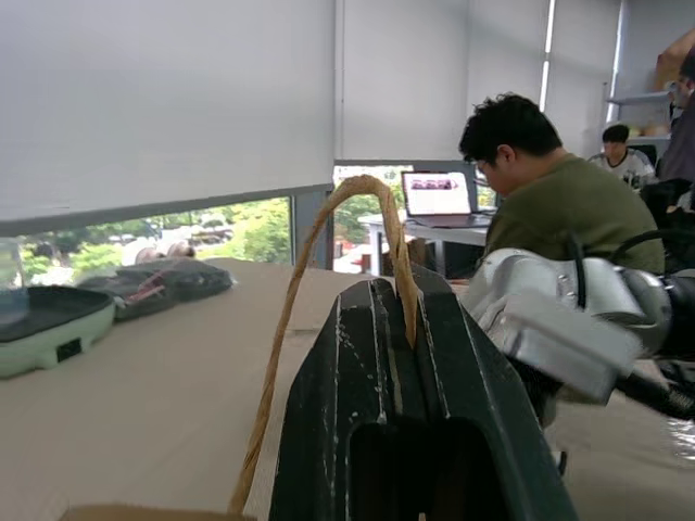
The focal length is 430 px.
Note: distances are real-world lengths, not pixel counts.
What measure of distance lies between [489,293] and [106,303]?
1.528 feet

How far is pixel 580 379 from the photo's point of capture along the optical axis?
15.7 cm

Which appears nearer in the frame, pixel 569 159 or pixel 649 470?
pixel 649 470

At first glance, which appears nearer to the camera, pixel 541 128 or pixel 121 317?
pixel 121 317

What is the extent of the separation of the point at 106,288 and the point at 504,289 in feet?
1.79

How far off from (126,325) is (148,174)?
1.568 ft

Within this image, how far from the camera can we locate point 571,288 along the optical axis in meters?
0.25

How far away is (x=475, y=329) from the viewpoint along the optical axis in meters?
0.07

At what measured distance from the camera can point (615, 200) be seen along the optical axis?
0.88 m

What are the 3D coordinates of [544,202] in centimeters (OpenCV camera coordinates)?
(41.7, -12.5, 90.5)

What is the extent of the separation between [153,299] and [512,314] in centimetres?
53.5

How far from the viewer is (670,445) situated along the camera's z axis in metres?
0.33

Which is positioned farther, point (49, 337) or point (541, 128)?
point (541, 128)

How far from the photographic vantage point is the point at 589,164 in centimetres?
92.7

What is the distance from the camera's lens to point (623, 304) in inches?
9.79

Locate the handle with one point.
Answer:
(290, 297)

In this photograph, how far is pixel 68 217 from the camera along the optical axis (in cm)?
78.9

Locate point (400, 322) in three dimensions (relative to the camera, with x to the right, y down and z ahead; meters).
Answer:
(0.009, 0.010, 0.072)
